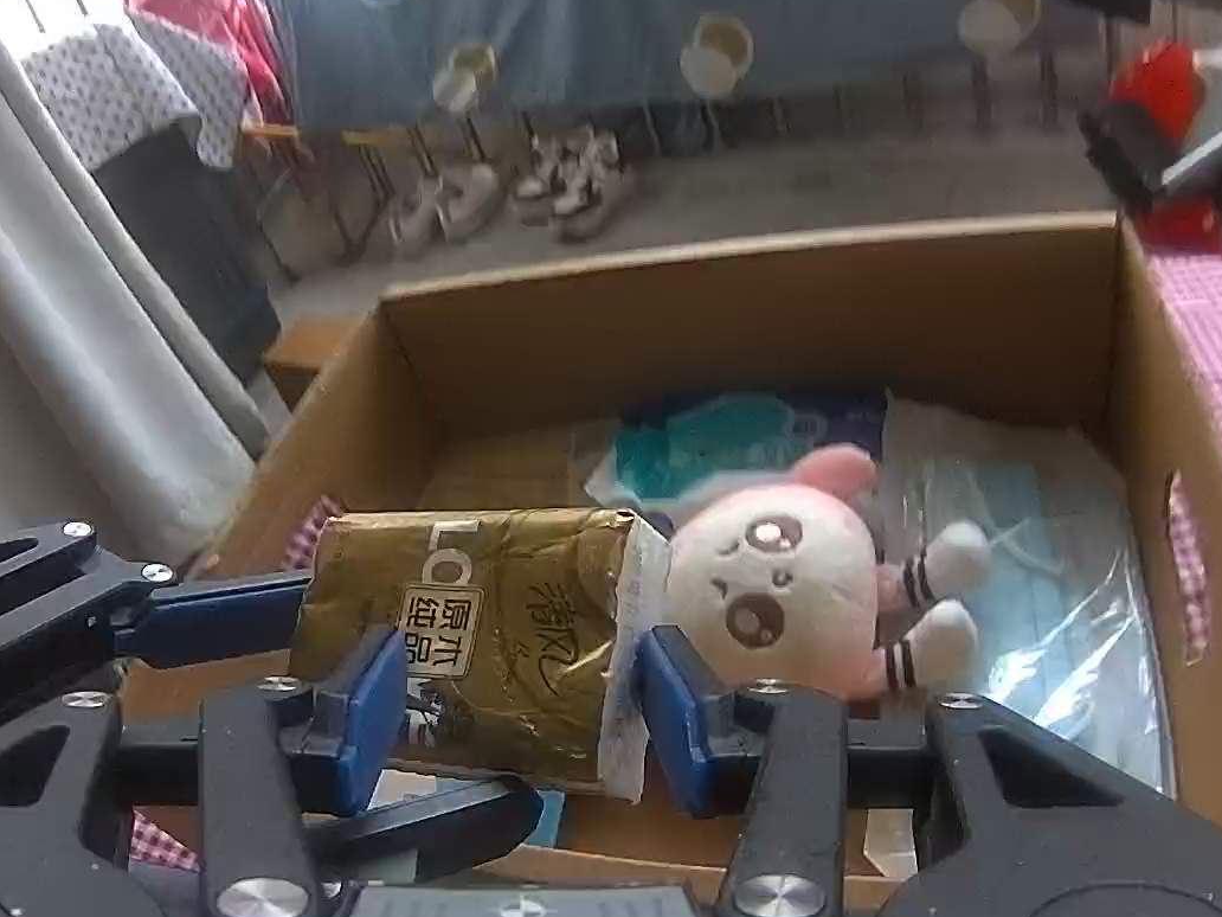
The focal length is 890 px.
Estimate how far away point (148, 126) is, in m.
1.374
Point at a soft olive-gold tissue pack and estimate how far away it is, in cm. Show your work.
Position in the image: (519, 611)
Endpoints: (460, 773), (490, 512)
Apparent size = √((490 - 460)² + (773 - 512)²) = 263 px
Real size ≈ 4.5 cm
Distance from the camera = focal length × real size / apparent size = 890 × 4.5 / 263 = 15.2 cm
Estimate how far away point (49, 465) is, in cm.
119.7
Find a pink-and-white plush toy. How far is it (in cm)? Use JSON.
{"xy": [782, 585], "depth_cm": 29.2}
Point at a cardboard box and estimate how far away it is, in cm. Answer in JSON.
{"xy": [992, 318], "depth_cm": 35.3}
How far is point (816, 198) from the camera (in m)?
1.567
